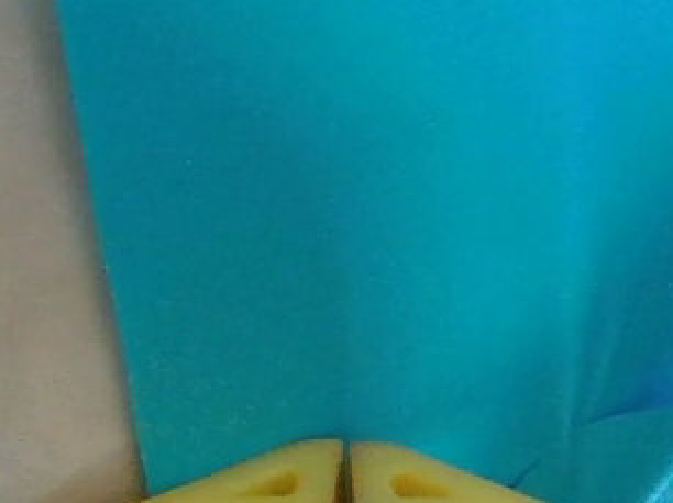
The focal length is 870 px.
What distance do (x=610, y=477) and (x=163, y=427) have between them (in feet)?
0.258

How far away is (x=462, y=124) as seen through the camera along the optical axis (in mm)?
89

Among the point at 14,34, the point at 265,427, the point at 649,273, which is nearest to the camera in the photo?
the point at 14,34

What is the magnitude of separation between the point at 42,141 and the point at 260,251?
23 millimetres

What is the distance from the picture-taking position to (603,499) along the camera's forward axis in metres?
0.132

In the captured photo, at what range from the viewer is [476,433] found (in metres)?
0.110

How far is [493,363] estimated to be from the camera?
10.7 centimetres

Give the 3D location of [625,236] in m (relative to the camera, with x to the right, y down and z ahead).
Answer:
(0.039, -0.002, 0.116)

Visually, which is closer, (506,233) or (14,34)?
(14,34)

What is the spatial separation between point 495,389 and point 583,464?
0.029 metres

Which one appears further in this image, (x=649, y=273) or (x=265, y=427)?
(x=649, y=273)

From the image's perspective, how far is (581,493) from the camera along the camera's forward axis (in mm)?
129

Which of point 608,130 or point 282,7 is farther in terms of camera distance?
point 608,130

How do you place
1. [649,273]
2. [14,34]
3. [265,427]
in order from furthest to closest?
[649,273]
[265,427]
[14,34]

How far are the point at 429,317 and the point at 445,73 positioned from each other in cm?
2.7

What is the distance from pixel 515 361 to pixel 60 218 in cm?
6.3

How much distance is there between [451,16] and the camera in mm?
83

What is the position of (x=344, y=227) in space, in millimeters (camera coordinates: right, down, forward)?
(1, -2, 84)

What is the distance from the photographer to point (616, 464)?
13.3 cm

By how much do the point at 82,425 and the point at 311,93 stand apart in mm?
35

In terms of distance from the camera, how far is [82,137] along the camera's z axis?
0.215 feet

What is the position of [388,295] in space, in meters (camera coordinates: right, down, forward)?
(0.005, 0.004, 0.091)

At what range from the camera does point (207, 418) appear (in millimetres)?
83
